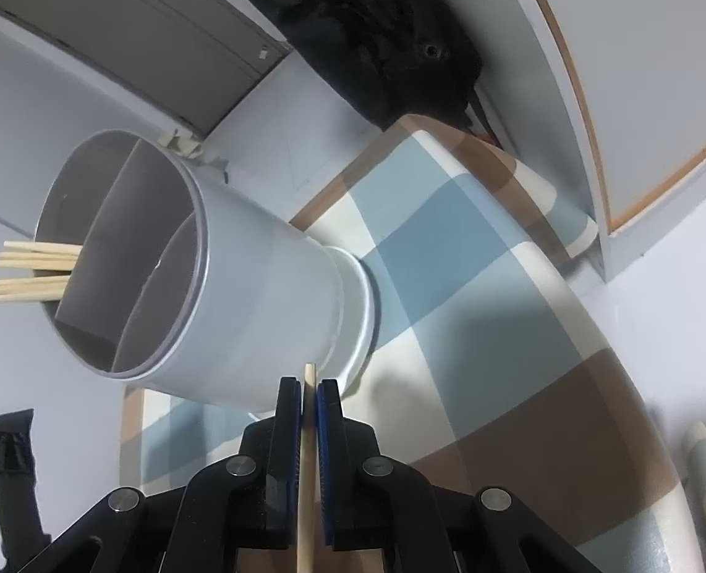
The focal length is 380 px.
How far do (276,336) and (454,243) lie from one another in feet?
0.32

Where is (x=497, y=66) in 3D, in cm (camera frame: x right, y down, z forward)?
(16.1, -23.2, 33.6)

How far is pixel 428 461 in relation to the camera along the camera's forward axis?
0.15 m

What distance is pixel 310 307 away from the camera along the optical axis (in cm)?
16.5

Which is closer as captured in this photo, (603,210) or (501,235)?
(501,235)

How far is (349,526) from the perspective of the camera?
6.4 centimetres

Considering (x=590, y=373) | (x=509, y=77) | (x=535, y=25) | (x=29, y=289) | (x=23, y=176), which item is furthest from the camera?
(x=23, y=176)

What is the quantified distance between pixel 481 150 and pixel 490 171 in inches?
0.73

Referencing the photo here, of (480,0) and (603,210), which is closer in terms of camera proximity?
(480,0)

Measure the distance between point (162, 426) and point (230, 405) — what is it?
0.19 metres

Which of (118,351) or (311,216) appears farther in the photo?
(311,216)

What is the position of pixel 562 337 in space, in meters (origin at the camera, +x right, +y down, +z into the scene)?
(0.083, 0.019, 0.133)

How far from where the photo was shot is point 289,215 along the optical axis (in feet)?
3.62

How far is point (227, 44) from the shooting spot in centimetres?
181.3

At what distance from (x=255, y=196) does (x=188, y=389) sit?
49.16 inches

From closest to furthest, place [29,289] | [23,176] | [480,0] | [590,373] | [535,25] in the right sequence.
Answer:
[590,373], [29,289], [535,25], [480,0], [23,176]

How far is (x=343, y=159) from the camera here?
1043mm

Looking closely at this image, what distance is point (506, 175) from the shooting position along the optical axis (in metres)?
0.30

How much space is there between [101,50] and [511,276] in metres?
2.50

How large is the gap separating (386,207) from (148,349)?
0.522 feet

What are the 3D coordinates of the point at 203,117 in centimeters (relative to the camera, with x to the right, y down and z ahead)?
(-93.2, -110.0, 213.2)

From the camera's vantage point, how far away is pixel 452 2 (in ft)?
0.92

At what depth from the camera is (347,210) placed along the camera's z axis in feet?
0.84
